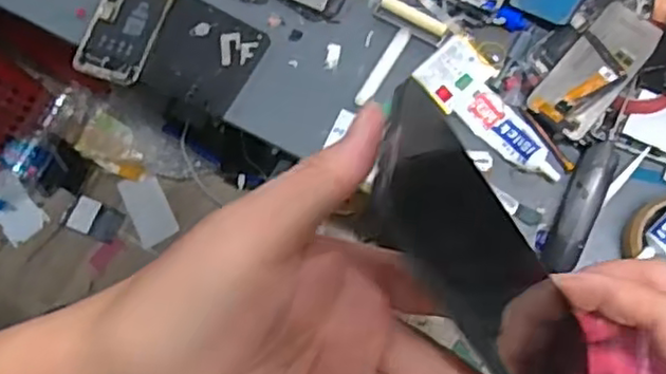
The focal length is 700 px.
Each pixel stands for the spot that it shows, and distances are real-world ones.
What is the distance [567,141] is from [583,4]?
0.156 meters

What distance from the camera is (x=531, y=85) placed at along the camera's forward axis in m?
0.720

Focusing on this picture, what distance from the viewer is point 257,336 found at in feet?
0.807

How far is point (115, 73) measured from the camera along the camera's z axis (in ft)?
2.674

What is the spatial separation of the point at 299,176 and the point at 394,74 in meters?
0.532

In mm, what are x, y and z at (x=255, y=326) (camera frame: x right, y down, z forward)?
(-24, 46, 243)

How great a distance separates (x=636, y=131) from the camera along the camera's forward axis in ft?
2.248

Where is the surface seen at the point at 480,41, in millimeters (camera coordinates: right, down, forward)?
(163, -161, 754)

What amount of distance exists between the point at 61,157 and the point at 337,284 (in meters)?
1.440

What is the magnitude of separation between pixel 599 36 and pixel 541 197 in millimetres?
184

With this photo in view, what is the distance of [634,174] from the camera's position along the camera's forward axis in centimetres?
68.4

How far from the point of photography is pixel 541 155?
27.46 inches

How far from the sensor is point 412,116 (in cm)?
75.1

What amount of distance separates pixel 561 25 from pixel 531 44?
38mm

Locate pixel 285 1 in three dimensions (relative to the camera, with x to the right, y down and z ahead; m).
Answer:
(-0.051, -0.211, 0.807)

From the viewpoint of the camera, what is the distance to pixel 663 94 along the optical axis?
67.7 centimetres

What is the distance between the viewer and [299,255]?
0.829 ft

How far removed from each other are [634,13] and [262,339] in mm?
621
